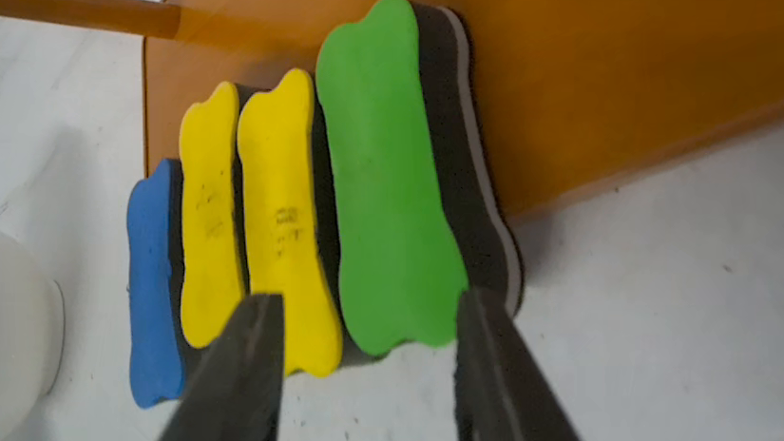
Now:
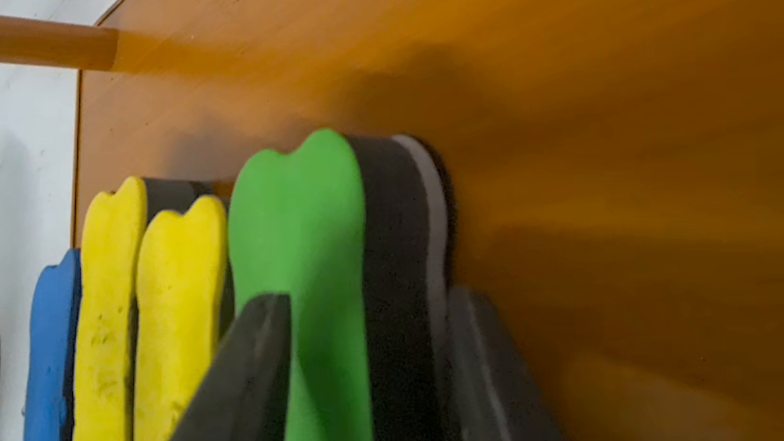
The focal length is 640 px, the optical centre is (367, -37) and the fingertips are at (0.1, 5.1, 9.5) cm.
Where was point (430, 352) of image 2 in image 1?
[463, 122]
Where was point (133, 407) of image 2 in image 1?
[243, 228]
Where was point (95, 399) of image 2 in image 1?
[204, 242]
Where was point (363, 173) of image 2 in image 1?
[411, 14]
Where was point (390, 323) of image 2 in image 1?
[439, 105]
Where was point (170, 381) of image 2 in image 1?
[274, 197]
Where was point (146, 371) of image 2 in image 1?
[253, 199]
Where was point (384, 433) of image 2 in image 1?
[441, 162]
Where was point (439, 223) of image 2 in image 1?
[463, 50]
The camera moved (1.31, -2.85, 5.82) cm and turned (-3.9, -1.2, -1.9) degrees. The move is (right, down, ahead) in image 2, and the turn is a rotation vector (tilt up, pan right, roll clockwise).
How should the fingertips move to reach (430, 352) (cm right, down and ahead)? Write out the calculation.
In image 1: (463, 122)
Lens distortion: small
With the camera's turn undone = (463, 122) rotated by (3.9, 1.2, 1.9) degrees = (471, 80)
Disparity in y = 80 - 352 = -272 px
Pixels from centre = 80 - (-37) = 117 px
Depth = (focal length × move down - pixels from centre × move ahead) / disparity = (640 × (-2.85) - 117 × 5.82) / (-272) = (-1824 - 680.94) / (-272) = -2504.94 / (-272) = 9.2 cm
Right of the camera ≈ 0.9 cm
Down from the camera ≈ 5.2 cm
From the fingertips = (right, down, depth) - fingertips = (0.9, 5.2, 9.2) - (0.1, 5.1, 9.5) = (0.8, 0.1, -0.3) cm
Between the fingers? yes
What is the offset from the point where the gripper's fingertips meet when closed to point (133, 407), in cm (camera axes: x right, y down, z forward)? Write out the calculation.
In image 1: (243, 228)
Lens distortion: small
With the camera's turn undone = (243, 228) rotated by (3.9, 1.2, 1.9) degrees = (252, 174)
Disparity in y = 174 - 407 = -233 px
Pixels from centre = 174 - (-37) = 211 px
Depth = (focal length × move down - pixels from centre × move ahead) / disparity = (640 × (-2.85) - 211 × 5.82) / (-233) = (-1824 - 1228.02) / (-233) = -3052.02 / (-233) = 13.1 cm
Right of the camera ≈ -4.8 cm
Down from the camera ≈ 8.5 cm
From the fingertips = (right, down, depth) - fingertips = (-4.8, 8.5, 13.1) - (0.1, 5.1, 9.5) = (-4.9, 3.4, 3.6) cm
Between the fingers? no
